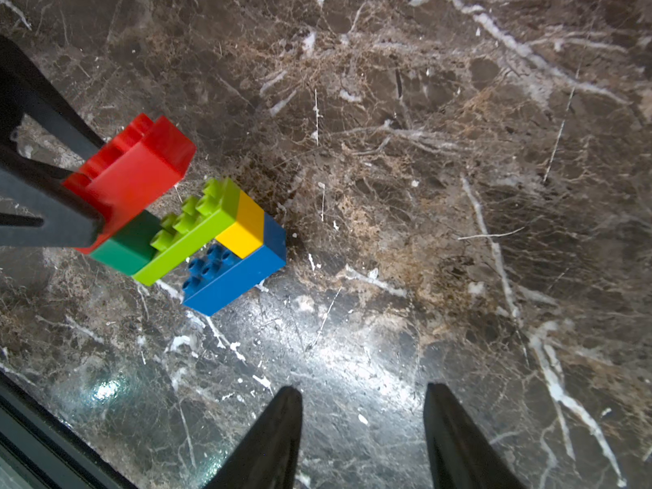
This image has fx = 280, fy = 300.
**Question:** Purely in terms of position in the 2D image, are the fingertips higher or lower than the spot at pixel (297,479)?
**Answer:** higher

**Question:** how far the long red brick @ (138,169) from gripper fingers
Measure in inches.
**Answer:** about 4.9 inches

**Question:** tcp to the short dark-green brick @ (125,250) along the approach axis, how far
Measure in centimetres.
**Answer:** about 5.3 centimetres

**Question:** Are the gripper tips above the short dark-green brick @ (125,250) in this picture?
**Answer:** no

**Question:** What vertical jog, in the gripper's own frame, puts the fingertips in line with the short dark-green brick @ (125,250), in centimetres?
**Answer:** up: 2.7 centimetres

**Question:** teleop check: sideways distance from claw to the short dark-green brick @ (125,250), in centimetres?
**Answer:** left: 11.5 centimetres

